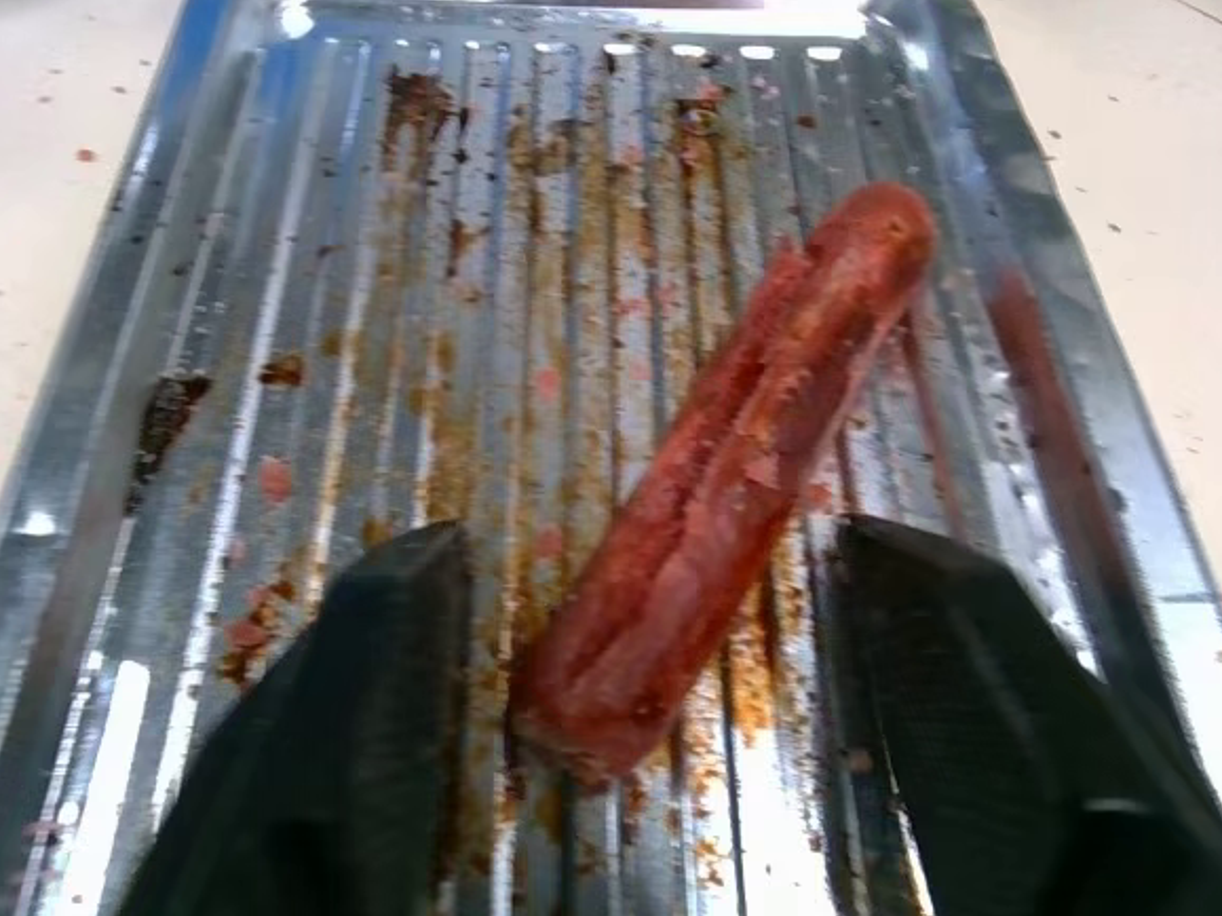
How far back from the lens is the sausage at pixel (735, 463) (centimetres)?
9.6 centimetres.
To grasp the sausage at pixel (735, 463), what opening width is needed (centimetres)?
1.7 centimetres.
